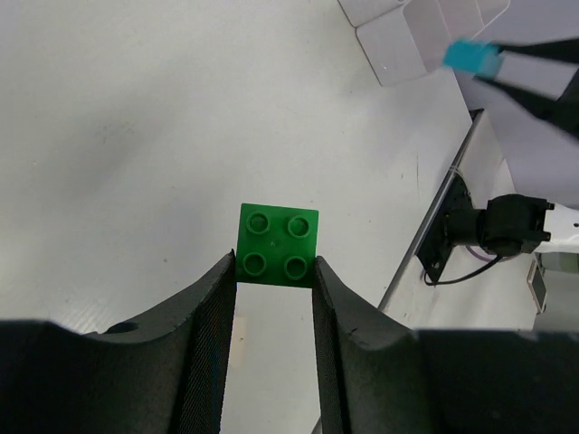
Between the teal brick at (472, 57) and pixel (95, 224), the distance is 33.1 cm.
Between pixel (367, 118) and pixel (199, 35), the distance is 25.3 cm.
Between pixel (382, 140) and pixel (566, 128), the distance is 25.1 cm.
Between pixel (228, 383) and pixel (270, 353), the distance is 5.4 cm.
